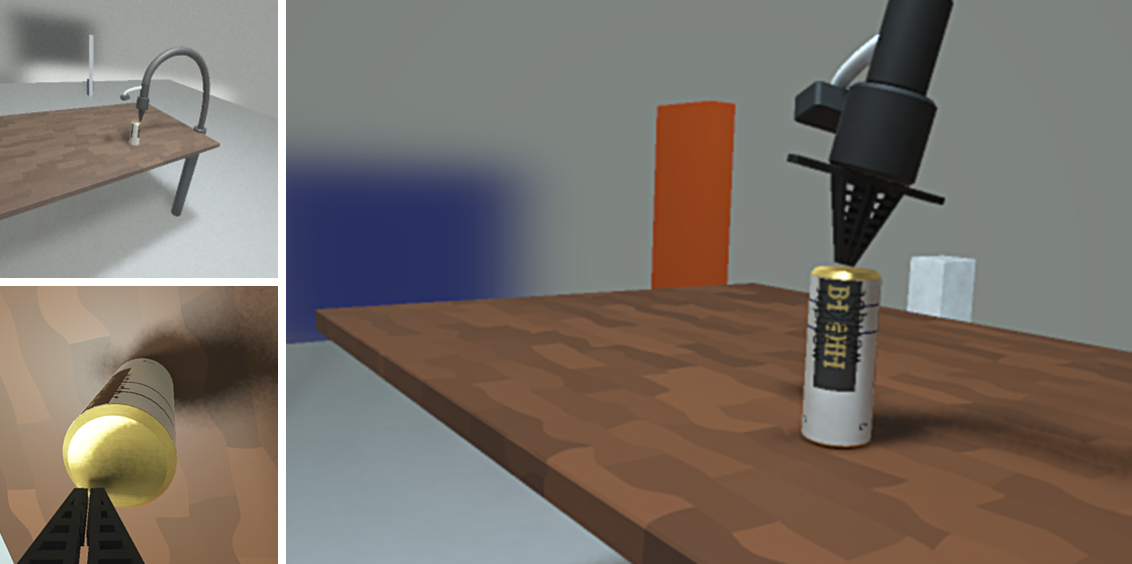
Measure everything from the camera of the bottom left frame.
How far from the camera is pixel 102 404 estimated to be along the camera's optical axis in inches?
4.93

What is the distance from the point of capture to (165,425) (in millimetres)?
129

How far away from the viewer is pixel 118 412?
4.80 inches

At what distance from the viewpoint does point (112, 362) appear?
24.7 centimetres

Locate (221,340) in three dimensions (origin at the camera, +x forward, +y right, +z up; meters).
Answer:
(0.233, 0.065, 0.068)

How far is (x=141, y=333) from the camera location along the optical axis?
236 millimetres

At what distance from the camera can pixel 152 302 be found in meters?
0.23

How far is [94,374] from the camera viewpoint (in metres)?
0.25

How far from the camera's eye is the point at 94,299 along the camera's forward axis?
22.9cm

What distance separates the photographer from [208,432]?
263 millimetres

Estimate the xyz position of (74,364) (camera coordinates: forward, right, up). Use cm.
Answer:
(25.1, -5.8, 5.4)
